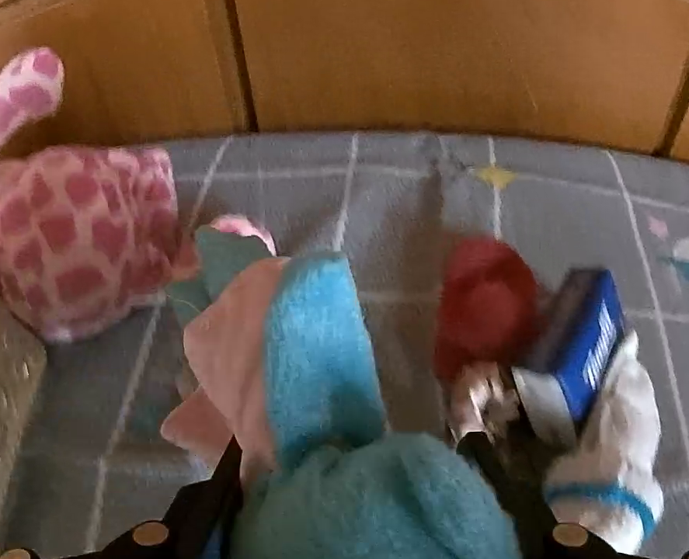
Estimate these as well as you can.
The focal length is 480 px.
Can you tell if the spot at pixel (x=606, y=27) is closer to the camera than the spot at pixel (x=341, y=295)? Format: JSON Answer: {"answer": false}
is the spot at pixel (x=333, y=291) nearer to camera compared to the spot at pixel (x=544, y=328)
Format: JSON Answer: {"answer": true}
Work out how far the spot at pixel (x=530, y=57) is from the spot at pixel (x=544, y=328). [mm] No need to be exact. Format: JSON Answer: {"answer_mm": 243}
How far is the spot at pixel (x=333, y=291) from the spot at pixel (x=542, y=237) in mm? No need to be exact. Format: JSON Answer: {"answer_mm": 233}
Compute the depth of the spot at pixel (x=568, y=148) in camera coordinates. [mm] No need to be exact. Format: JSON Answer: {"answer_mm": 350}
